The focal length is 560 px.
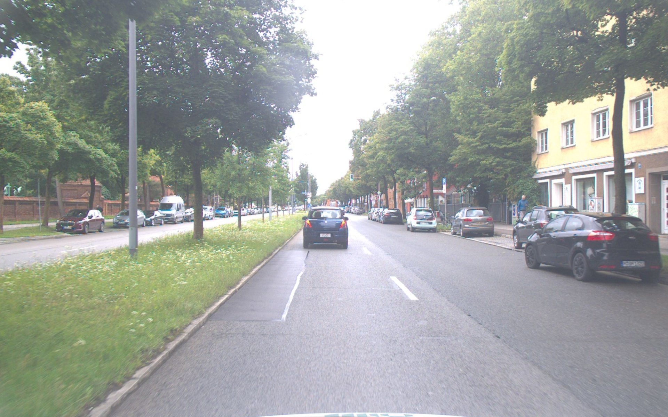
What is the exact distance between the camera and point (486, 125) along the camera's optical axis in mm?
37809

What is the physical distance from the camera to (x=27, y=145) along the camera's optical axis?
29.1 m

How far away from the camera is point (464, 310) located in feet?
27.3

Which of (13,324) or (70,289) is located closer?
(13,324)

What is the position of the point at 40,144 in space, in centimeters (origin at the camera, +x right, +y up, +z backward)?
(-1570, 307, -2955)

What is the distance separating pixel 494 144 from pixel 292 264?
1024 inches

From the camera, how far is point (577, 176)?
31002 millimetres

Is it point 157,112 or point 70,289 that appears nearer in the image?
point 70,289

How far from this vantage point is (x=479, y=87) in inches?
1556

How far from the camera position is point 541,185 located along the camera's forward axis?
116 ft

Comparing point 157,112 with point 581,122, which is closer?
point 157,112

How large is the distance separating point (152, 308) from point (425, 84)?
129 ft

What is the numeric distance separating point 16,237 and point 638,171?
31.0 metres

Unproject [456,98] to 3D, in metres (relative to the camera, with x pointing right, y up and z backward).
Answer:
(8.07, 7.02, -38.60)

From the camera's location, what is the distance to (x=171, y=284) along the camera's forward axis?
7.71 m

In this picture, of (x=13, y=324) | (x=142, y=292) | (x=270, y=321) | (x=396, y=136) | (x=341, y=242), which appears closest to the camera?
(x=13, y=324)

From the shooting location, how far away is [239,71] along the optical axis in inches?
719

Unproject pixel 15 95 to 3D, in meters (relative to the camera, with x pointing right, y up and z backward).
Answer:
(-17.46, 5.63, -30.24)

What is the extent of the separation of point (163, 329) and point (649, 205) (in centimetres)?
2403

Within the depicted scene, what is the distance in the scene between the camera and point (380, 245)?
22.1 m

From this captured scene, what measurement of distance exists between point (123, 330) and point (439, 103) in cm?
4436

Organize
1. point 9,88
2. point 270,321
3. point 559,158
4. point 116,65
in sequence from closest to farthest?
1. point 270,321
2. point 116,65
3. point 9,88
4. point 559,158

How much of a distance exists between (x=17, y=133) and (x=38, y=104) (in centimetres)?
276
